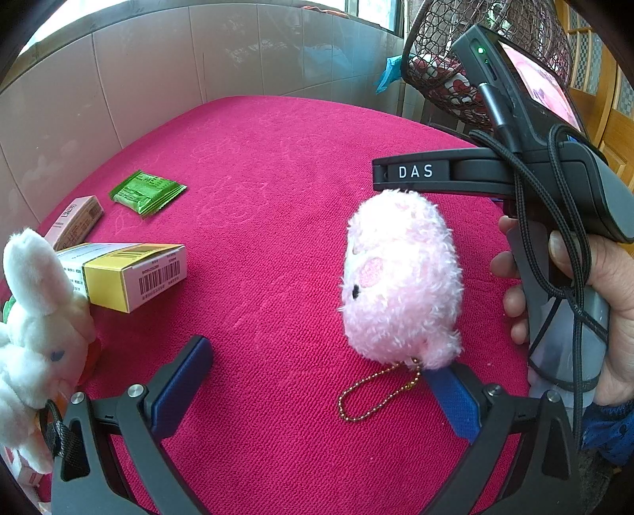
Is pixel (175,338) farther from the camera than pixel (307,233), or is it the other way around?
Pixel (307,233).

Is pixel (172,120) farther from the camera than pixel (265,406), or is it the other way around?
Pixel (172,120).

Is pixel (490,363) farther from the camera than pixel (359,97), or is it the other way around?
Pixel (359,97).

From where this photo was taken, how far away is pixel (223,437)?
About 7.9 centimeters.

how far is pixel (359,97) from pixel (265,406) in real life
About 107.7 centimeters.

Estimate the true distance between pixel (223,437) and pixel (172,120).
About 45.6 centimeters.

